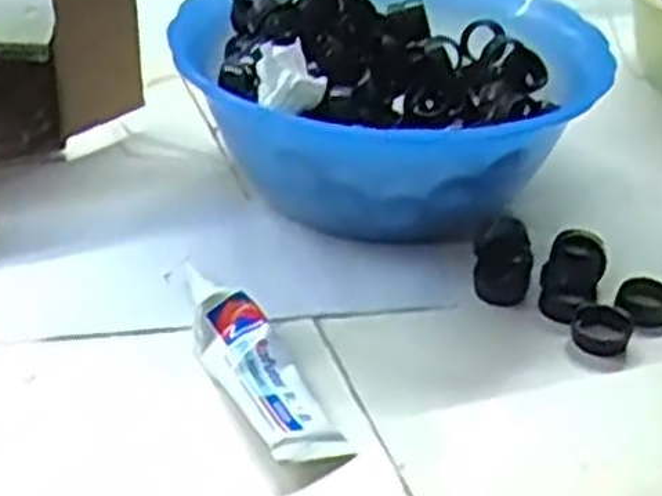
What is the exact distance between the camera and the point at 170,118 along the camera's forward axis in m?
0.666

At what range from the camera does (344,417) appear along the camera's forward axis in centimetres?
45.5

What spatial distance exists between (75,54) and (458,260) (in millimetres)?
270

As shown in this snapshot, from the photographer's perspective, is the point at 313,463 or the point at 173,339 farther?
the point at 173,339

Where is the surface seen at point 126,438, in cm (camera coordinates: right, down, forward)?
(-8.8, 8.2, 44.8)

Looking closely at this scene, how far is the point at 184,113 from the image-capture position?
0.666 meters

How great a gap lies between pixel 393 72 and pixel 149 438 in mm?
294

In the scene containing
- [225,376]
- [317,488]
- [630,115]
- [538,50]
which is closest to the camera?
[317,488]

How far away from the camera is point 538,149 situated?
0.545m

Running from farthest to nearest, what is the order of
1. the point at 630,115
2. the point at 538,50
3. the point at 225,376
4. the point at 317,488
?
1. the point at 630,115
2. the point at 538,50
3. the point at 225,376
4. the point at 317,488

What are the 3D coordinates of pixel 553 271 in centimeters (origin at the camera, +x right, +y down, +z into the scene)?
(11.5, 1.2, 53.7)

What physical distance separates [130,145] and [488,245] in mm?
250

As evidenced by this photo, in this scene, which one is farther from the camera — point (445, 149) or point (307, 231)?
point (307, 231)

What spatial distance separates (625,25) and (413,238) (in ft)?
1.058

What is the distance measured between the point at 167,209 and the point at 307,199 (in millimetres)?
97

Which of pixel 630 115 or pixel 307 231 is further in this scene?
pixel 630 115

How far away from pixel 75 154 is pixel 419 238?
24.2 centimetres

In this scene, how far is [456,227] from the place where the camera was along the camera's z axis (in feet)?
1.785

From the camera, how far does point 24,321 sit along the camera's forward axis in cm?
50.7

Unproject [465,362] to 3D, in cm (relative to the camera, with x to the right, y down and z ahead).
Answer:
(6.8, 5.8, 52.5)

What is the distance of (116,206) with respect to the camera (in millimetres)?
602

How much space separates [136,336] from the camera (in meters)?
0.495

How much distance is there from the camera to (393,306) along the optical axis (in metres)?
0.539
